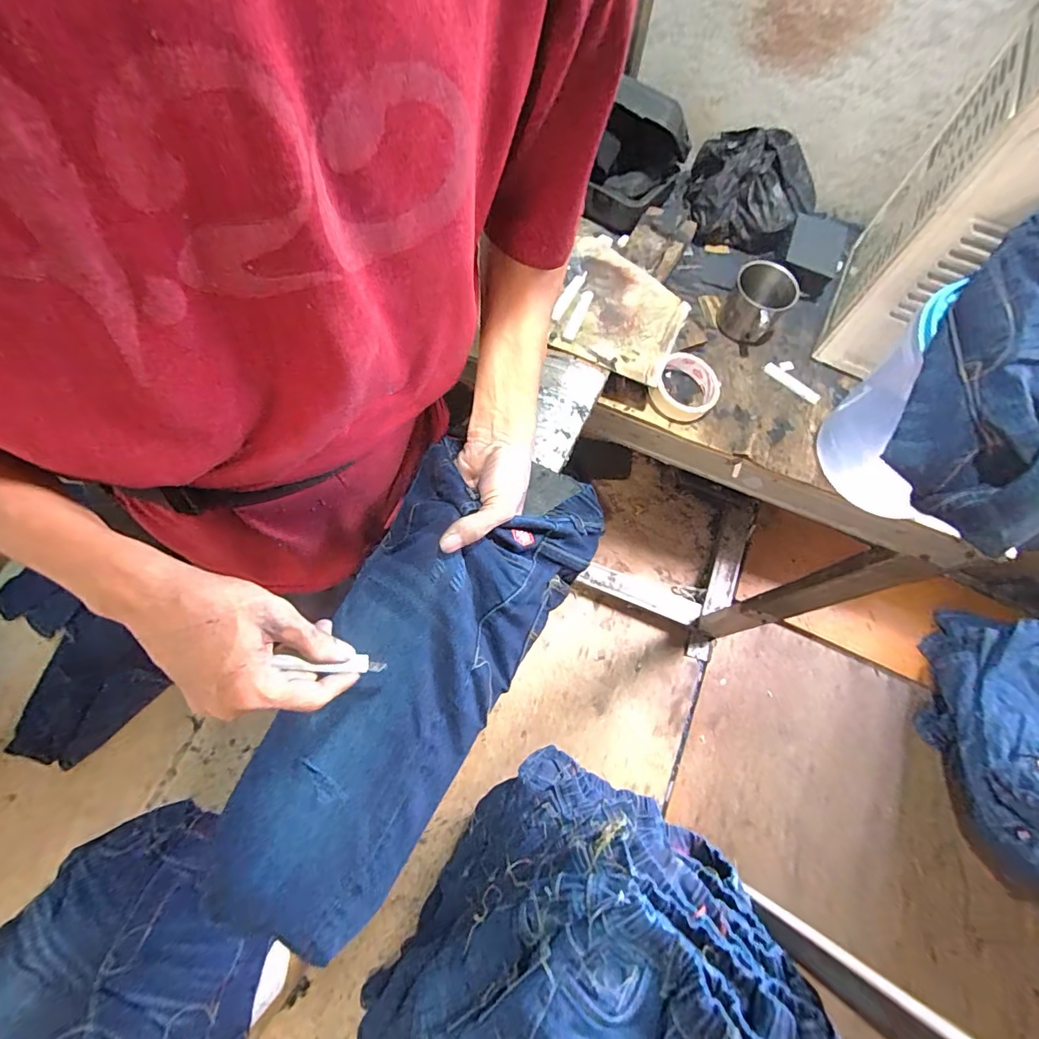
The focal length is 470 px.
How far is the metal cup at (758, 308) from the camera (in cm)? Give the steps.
Endpoints: (784, 267), (727, 338)
Physical span ≈ 12.9 cm
Span in the image = √((784 − 727)² + (338 − 267)²) = 91 px
Depth = focal length × physical span / span in the image = 470 × 12.9 / 91 = 66.6 cm
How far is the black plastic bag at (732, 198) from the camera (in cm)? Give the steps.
Endpoints: (751, 127), (750, 253)
Physical span ≈ 19.7 cm
Span in the image = √((751 − 750)² + (253 − 127)²) = 126 px
Depth = focal length × physical span / span in the image = 470 × 19.7 / 126 = 73.5 cm
